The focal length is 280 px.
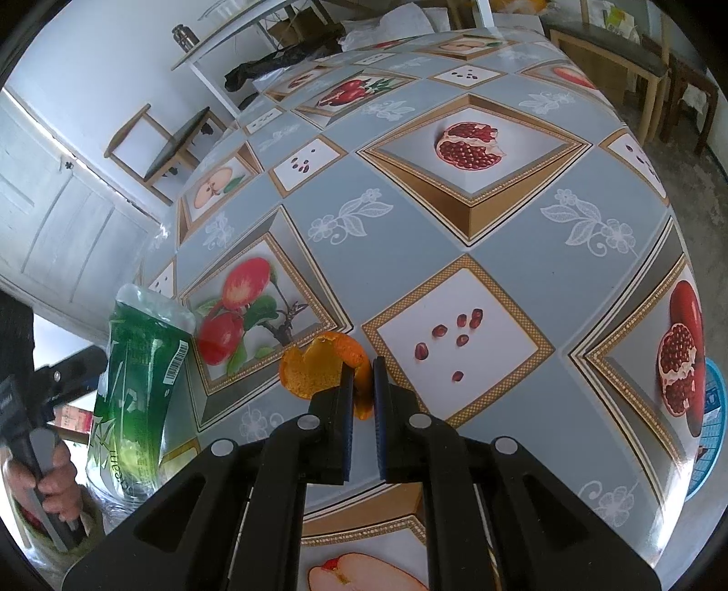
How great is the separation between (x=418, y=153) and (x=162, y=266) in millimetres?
298

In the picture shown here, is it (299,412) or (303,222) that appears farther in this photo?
(303,222)

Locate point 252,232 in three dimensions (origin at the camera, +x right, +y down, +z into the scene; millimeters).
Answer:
(-90, -56, 215)

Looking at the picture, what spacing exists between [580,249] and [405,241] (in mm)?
98

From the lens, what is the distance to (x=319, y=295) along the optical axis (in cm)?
16.1

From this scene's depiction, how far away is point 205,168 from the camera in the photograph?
13.46 inches

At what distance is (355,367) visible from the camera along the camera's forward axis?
0.11m

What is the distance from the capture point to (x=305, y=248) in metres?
0.18

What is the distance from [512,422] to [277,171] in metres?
0.27

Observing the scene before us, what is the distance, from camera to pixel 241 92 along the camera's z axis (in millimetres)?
1364

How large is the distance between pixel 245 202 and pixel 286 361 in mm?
187

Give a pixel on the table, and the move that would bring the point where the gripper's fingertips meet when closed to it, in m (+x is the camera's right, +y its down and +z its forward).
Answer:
(455, 237), offset (0.050, -0.071, 0.014)

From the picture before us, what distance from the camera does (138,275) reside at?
29.1 centimetres

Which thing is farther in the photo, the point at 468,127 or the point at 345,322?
the point at 468,127

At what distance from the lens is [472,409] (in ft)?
0.35

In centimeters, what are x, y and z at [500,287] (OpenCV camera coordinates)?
(6.7, -0.6, 12.2)

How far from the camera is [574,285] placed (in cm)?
10.5

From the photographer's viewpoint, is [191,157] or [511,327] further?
[191,157]
